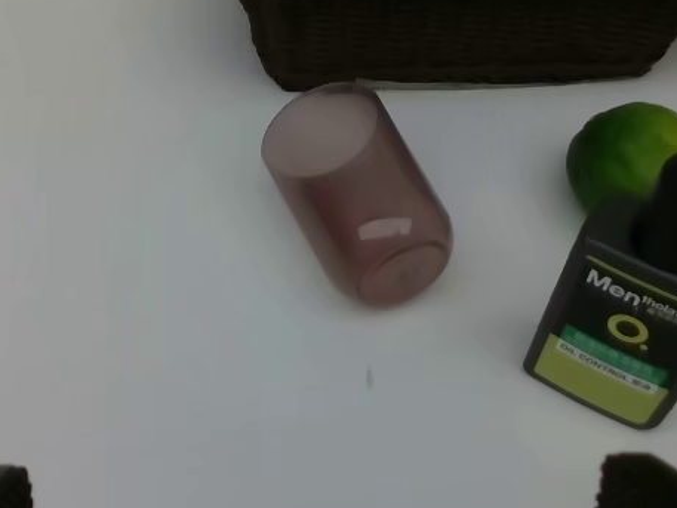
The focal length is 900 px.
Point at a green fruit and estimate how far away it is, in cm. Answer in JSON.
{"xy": [625, 144], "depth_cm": 44.3}
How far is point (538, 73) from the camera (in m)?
0.529
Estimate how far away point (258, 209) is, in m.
0.480
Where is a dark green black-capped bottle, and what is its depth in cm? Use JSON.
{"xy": [652, 292], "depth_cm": 33.4}
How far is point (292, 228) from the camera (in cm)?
47.3
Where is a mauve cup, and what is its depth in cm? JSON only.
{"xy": [372, 218], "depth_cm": 40.2}
